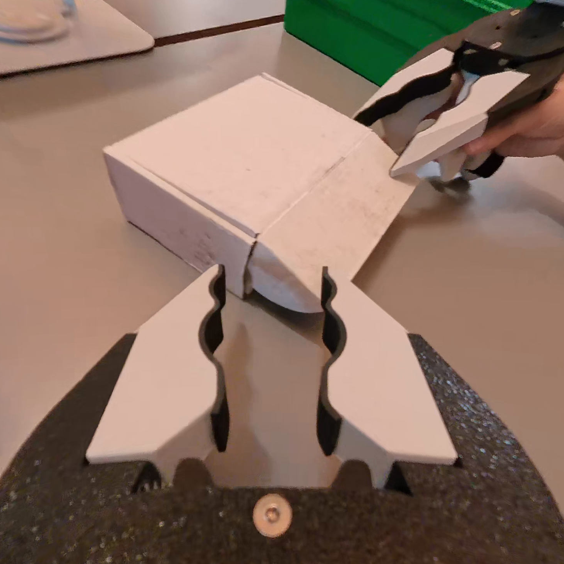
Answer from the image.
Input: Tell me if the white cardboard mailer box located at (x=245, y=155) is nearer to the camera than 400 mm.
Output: Yes
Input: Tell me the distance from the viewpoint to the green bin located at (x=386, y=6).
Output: 372 mm
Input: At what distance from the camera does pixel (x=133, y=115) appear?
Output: 292 mm
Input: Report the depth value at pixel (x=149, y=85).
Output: 326 mm
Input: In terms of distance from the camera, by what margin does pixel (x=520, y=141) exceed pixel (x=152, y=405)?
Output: 216 mm
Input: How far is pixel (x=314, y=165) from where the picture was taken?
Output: 200 mm
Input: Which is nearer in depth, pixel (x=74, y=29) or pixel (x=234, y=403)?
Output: Pixel (x=234, y=403)
